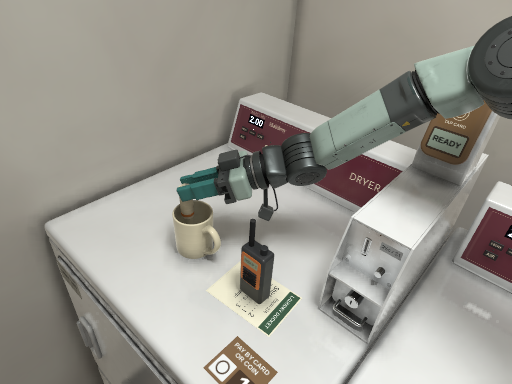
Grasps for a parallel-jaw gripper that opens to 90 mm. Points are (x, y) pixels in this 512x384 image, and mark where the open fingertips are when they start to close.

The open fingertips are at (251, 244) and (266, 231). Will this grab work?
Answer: Yes

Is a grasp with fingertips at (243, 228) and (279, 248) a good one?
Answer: Yes

